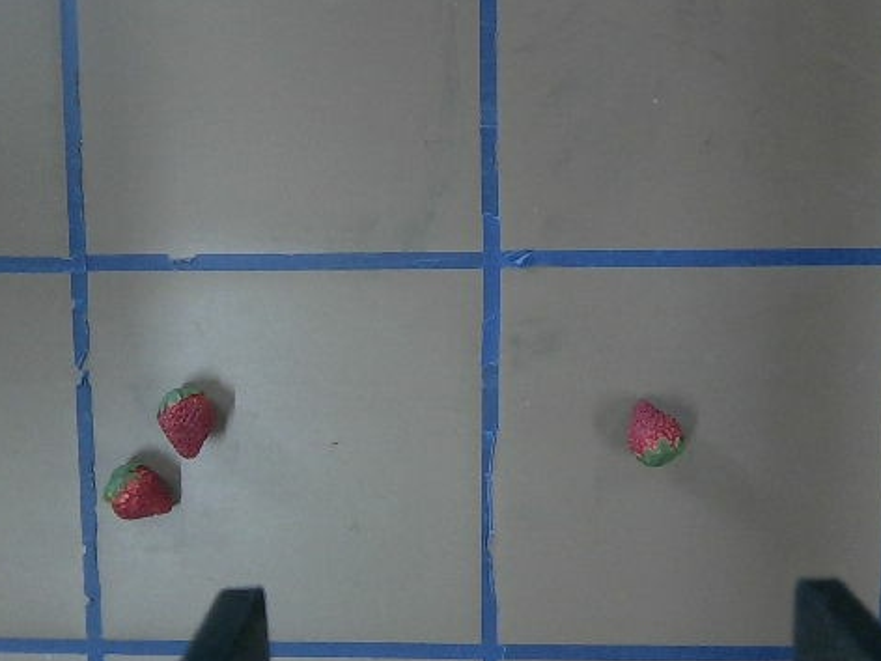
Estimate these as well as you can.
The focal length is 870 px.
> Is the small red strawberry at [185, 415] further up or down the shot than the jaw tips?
up
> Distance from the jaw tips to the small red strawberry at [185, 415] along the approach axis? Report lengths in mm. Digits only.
322
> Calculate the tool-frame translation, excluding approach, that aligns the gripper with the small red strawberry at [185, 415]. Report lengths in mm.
left: 170 / down: 45
